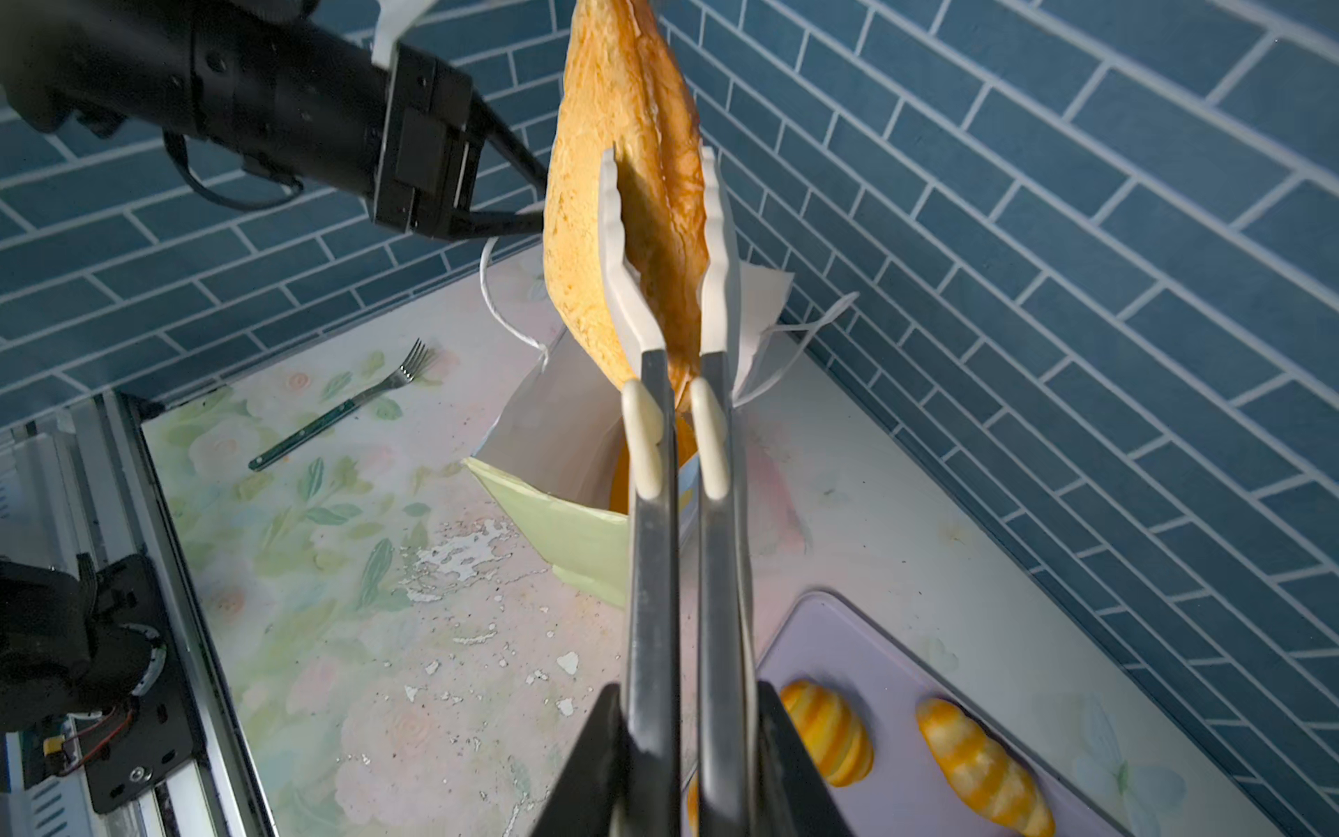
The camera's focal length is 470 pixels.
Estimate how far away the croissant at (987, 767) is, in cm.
41.9
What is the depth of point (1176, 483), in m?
0.404
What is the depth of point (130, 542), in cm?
47.2
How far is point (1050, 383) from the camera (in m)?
0.448
